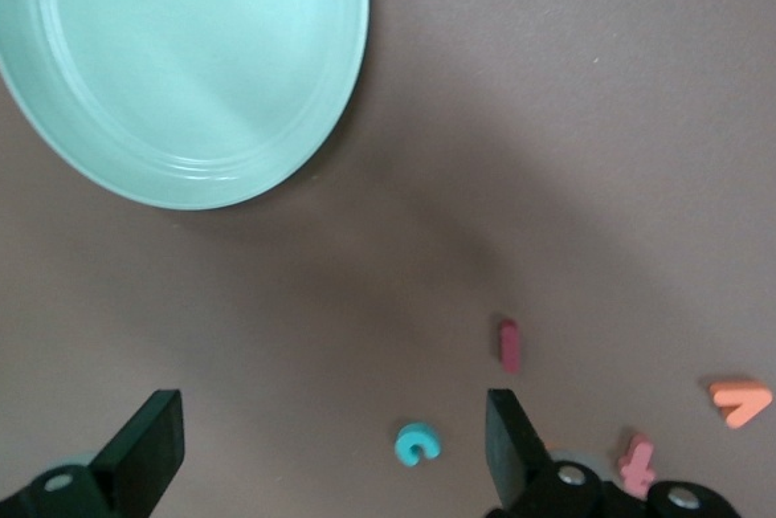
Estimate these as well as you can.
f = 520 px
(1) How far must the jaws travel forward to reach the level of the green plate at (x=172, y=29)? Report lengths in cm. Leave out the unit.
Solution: 10.6
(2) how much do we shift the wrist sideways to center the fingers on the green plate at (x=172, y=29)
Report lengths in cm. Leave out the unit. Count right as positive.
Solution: -8.8
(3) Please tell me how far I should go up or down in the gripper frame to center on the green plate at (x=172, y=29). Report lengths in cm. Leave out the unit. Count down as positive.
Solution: -14.2
